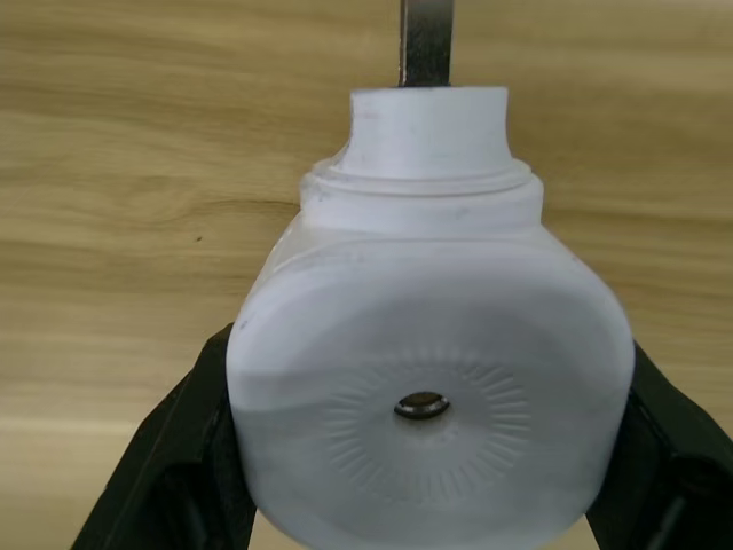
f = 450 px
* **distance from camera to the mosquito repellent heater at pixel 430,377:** 6.4 centimeters
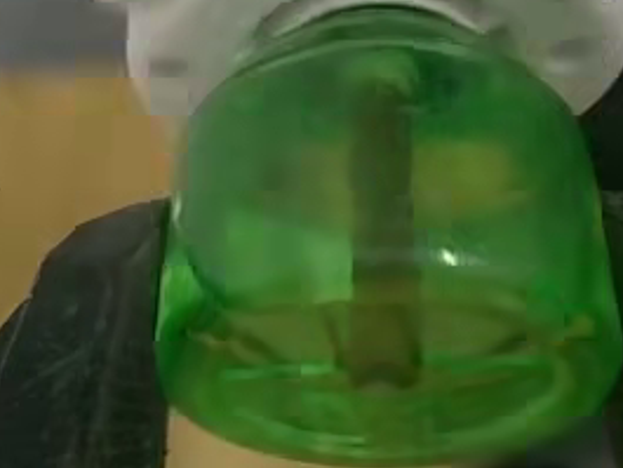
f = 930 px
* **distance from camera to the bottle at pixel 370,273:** 7.5 centimeters
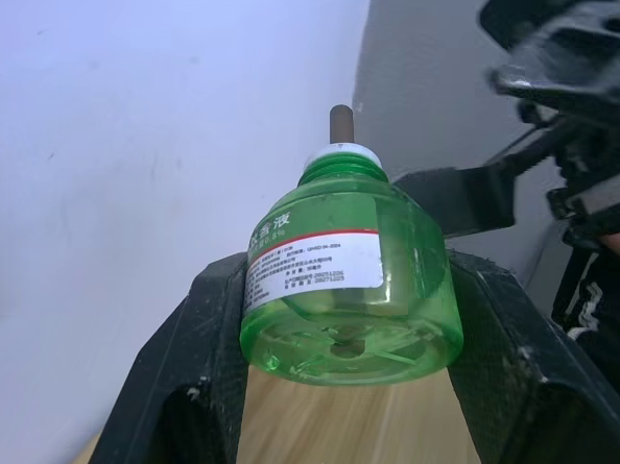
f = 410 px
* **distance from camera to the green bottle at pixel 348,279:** 6.5 centimeters
